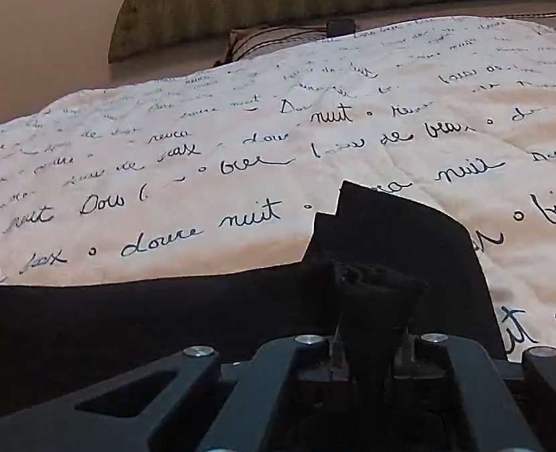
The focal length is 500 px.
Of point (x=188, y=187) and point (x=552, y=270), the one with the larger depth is point (x=188, y=187).
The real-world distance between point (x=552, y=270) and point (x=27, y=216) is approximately 34.6 centimeters.
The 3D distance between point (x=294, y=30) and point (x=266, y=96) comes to 74.0 centimeters.
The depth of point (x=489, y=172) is 26.6 centimeters.
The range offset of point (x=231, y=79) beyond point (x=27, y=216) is 27.9 centimeters.
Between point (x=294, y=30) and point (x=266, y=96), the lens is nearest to point (x=266, y=96).
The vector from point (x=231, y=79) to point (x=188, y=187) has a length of 33.8 centimeters.
